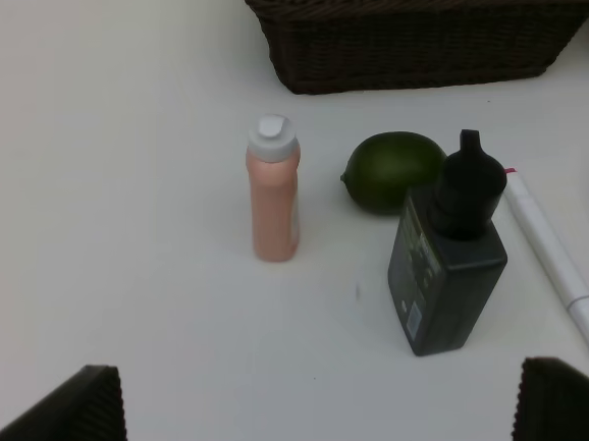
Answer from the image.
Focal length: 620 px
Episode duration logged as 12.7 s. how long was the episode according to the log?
The log puts the episode at 12.7 s.

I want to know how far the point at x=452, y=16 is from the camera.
475 mm

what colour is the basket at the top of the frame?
dark brown

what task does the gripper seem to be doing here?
probably picking up tabletop items

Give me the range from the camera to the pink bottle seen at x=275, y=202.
381 mm

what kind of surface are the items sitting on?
They're on a plain, smooth white surface.

